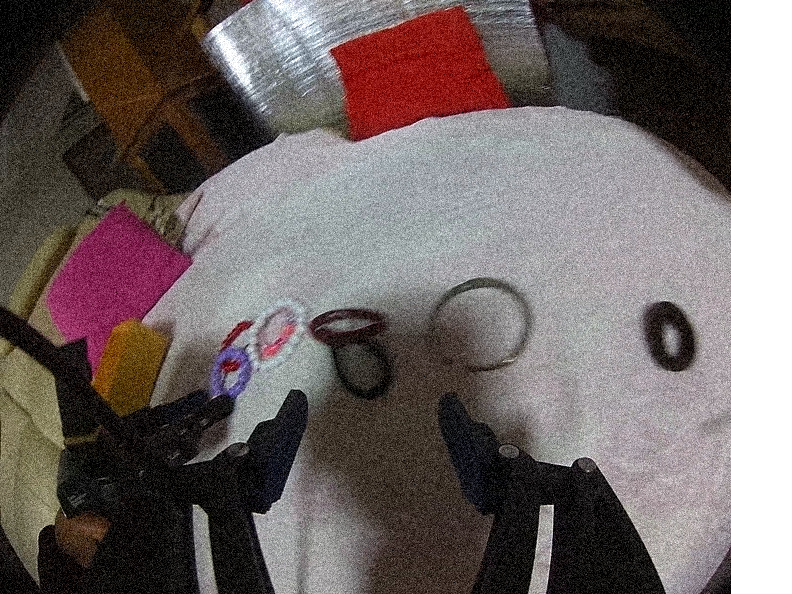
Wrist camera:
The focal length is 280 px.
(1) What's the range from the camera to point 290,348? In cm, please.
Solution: 21.8 centimeters.
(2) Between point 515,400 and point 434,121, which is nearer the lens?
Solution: Point 515,400.
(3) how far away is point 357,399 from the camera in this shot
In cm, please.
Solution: 17.0 centimeters.
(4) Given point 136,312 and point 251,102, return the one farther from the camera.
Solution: Point 251,102.
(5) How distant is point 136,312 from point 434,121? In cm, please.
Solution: 70.6 centimeters.
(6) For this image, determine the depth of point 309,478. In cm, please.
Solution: 15.1 centimeters.
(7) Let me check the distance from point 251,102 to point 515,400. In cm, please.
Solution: 112.6 centimeters.
